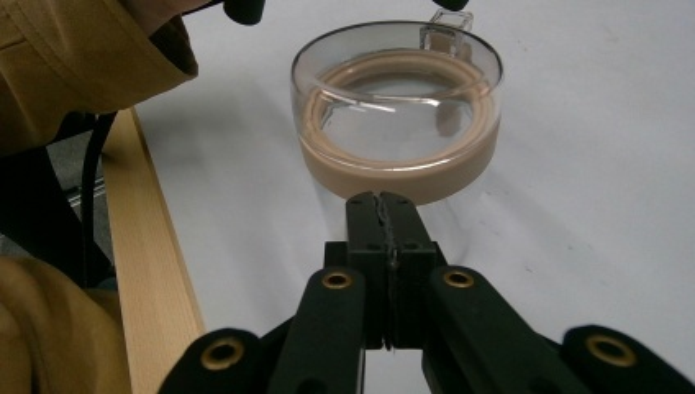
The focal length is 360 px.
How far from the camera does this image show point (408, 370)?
16.2 cm

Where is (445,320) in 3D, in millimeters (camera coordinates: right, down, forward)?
(17, 21, 61)

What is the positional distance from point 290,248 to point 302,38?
0.25 metres

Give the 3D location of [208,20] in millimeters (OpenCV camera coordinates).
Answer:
(-163, -209, 420)

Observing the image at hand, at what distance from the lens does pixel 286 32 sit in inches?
15.00

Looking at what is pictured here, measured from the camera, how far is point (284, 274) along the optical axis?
20.0 cm

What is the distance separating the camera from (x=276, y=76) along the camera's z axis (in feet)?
1.08

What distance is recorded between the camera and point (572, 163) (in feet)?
0.74

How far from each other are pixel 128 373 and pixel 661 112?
38.7 centimetres

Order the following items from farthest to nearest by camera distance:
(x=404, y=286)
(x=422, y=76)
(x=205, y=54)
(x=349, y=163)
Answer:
(x=205, y=54) > (x=422, y=76) > (x=349, y=163) > (x=404, y=286)

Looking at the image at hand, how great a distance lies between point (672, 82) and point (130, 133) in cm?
43.4

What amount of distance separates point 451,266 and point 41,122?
1.006 ft

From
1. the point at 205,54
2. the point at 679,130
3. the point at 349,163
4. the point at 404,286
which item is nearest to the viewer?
the point at 404,286

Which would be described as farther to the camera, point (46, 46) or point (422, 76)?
point (46, 46)

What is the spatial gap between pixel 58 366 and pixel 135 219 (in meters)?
0.09

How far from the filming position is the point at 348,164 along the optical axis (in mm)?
113

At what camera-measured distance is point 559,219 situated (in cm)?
20.2

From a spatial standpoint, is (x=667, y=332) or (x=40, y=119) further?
(x=40, y=119)

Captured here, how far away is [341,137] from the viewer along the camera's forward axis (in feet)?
0.46

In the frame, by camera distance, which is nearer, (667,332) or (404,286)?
(404,286)

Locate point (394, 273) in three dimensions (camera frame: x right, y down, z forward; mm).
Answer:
(10, 16, 76)

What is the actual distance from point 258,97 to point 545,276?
0.26m

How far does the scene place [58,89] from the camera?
9.31 inches
